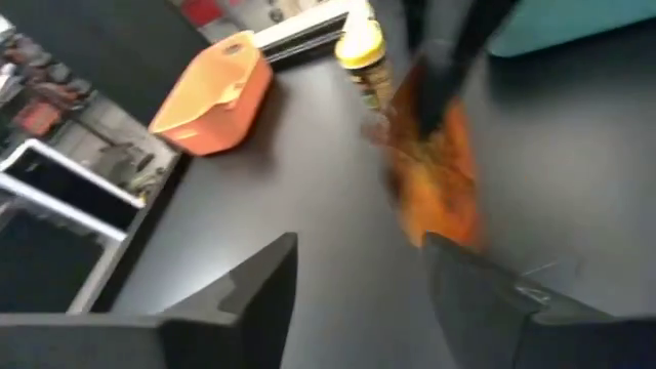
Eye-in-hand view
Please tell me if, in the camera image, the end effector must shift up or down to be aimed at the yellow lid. up
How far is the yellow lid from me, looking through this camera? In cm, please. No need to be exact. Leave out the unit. 29
